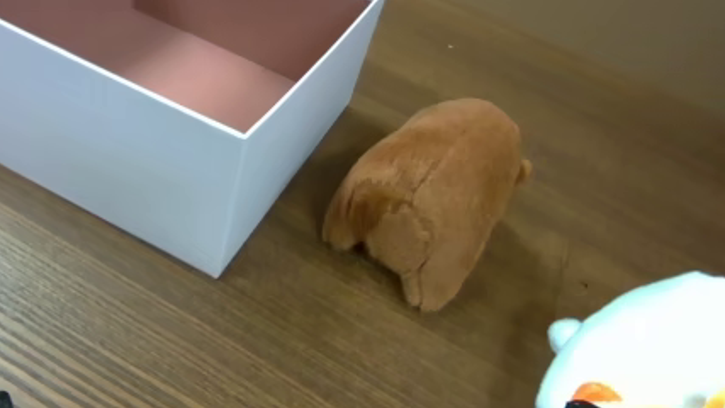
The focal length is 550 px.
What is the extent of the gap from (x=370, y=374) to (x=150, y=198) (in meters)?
0.13

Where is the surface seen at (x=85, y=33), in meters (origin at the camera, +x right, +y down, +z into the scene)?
(-0.190, -0.118, 0.361)

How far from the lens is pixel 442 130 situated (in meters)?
0.27

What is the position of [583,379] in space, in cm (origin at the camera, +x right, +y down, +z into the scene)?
(9.4, 7.6, 24.6)

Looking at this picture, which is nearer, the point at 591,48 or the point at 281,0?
the point at 281,0

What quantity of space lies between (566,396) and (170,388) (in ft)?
0.56

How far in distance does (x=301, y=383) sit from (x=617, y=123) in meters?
0.40

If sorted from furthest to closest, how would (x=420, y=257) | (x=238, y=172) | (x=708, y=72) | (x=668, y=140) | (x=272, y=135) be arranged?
(x=708, y=72), (x=668, y=140), (x=420, y=257), (x=272, y=135), (x=238, y=172)

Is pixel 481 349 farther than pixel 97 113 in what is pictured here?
Yes

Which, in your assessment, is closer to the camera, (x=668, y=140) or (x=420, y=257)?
(x=420, y=257)

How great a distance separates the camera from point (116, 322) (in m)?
0.24

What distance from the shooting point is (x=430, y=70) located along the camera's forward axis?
48.5 centimetres

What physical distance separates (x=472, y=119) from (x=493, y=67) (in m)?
0.27

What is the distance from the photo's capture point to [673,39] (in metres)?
0.56

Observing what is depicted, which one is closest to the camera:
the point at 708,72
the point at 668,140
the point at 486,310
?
the point at 486,310

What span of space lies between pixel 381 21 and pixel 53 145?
0.35 metres

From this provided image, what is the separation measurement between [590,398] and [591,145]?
282 millimetres

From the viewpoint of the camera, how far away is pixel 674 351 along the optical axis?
241 mm

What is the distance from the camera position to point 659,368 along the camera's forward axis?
23.9 centimetres

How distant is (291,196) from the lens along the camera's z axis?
32.7 centimetres

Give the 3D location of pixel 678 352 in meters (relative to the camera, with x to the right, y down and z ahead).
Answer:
(0.129, 0.061, 0.240)

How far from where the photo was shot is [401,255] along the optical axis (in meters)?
0.28

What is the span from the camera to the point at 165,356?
233 mm
